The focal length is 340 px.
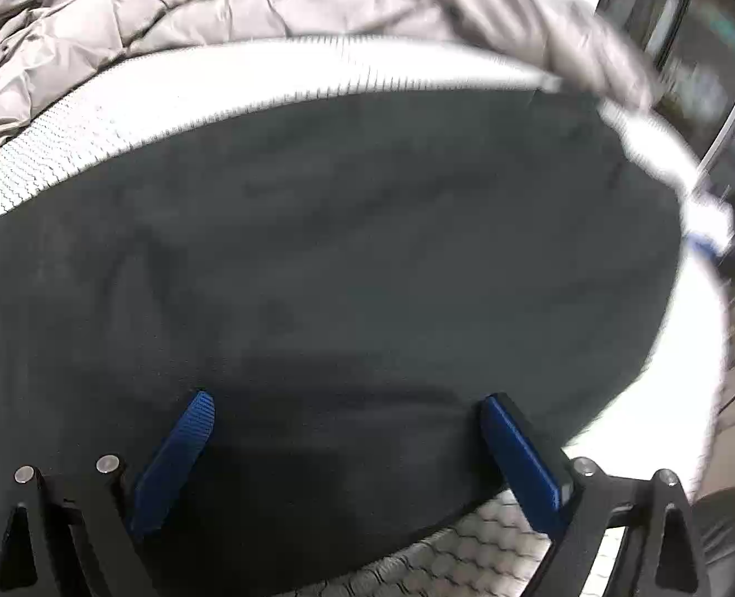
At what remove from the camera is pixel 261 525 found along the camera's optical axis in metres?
0.096

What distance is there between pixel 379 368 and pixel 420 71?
430mm

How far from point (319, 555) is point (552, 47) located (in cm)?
73.0

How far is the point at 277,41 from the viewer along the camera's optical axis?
0.392m

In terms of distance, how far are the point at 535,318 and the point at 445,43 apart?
21.66 inches

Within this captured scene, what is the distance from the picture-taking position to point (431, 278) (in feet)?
0.527

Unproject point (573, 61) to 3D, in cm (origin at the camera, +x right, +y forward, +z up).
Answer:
(38.8, 43.1, 43.3)

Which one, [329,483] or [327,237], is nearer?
[329,483]

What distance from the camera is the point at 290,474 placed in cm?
10.8

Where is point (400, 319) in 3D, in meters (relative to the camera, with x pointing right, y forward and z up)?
(0.014, 0.148, -0.009)

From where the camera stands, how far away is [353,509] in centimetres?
10.5

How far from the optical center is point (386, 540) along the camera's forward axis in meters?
0.101

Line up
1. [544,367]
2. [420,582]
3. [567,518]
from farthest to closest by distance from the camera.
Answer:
[544,367] → [420,582] → [567,518]

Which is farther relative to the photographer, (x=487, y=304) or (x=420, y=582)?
(x=487, y=304)

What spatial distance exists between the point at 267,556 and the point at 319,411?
60 millimetres

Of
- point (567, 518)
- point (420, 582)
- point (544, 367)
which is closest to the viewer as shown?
point (567, 518)

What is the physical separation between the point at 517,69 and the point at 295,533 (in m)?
0.717

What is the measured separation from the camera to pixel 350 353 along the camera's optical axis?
13.6cm

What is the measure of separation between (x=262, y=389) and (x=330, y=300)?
0.160 feet

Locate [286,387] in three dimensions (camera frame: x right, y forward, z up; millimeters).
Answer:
(-31, 125, -34)

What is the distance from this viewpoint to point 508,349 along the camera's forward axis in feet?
0.473

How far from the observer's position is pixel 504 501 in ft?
0.409

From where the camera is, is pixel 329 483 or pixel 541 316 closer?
pixel 329 483
